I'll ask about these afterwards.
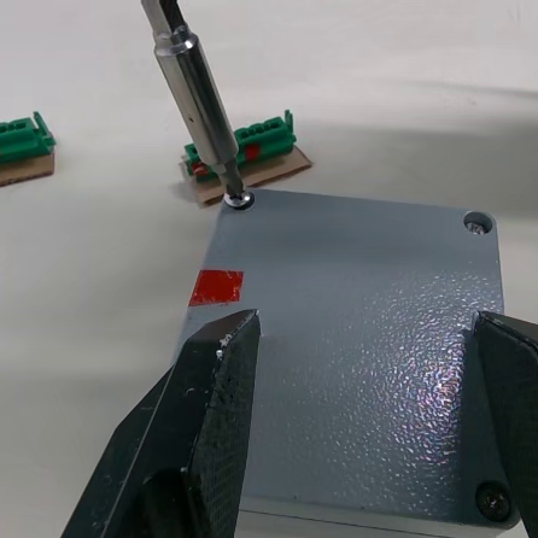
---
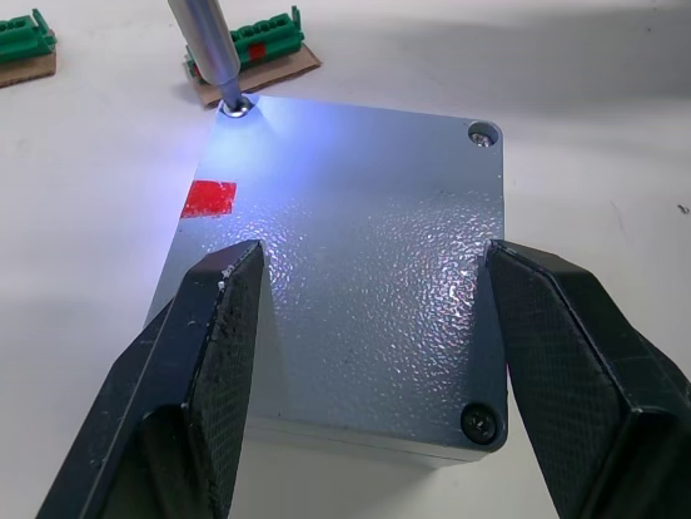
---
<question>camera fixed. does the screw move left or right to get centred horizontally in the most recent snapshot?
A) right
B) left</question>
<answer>B</answer>
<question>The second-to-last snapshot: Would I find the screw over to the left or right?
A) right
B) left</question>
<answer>A</answer>
